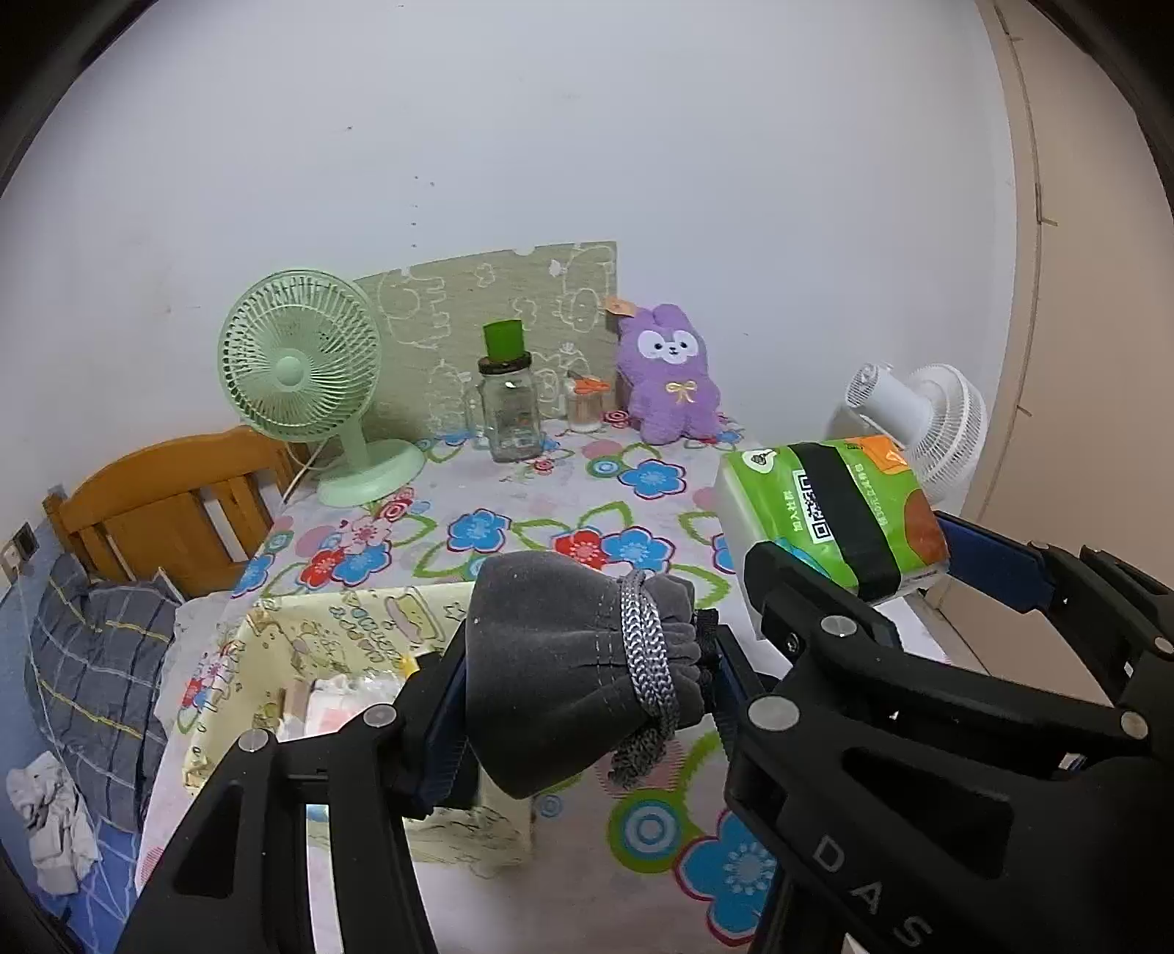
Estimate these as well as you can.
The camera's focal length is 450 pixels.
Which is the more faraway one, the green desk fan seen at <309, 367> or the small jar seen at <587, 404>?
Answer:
I think the small jar.
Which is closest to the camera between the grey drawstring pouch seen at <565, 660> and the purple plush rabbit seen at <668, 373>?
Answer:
The grey drawstring pouch is closest.
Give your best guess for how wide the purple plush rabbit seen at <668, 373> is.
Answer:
Probably around 12.9cm.
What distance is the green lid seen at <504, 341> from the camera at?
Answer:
The camera is 53.4cm from the green lid seen at <504, 341>.
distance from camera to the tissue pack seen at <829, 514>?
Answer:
The depth is 12.2cm.
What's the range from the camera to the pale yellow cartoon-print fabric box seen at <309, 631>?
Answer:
Its depth is about 27.4cm.
